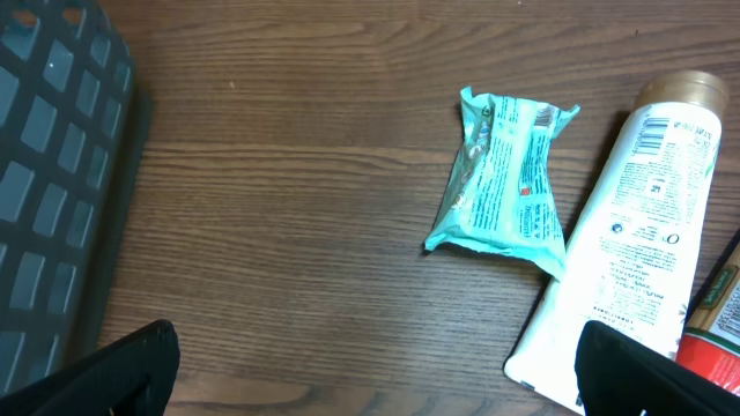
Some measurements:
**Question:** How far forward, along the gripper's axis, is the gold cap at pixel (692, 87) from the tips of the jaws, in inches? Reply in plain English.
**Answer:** The gripper's remaining advance to be level with the gold cap at pixel (692, 87) is 6.4 in.

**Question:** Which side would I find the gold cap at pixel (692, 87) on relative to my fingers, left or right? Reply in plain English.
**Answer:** With the gripper as reference, the gold cap at pixel (692, 87) sits to the right.

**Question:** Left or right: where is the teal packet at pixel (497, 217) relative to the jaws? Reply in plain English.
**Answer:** The teal packet at pixel (497, 217) lies to the gripper's right.

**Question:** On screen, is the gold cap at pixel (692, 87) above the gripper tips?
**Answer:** Yes.

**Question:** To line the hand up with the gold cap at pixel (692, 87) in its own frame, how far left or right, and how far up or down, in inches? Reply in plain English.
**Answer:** The alignment correction needed for the gold cap at pixel (692, 87) in the end effector's frame is 7.5 in to the right and 1.6 in up.

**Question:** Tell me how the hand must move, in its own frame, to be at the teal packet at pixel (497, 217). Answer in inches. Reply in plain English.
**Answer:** Using the gripper's own axes, the move from the fingertips to the teal packet at pixel (497, 217) is 2.9 in to the right, 1.1 in down and 4.9 in forward.

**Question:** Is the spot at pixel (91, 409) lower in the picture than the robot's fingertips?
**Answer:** Yes.

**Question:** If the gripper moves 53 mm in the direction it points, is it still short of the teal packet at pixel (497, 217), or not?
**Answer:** Yes

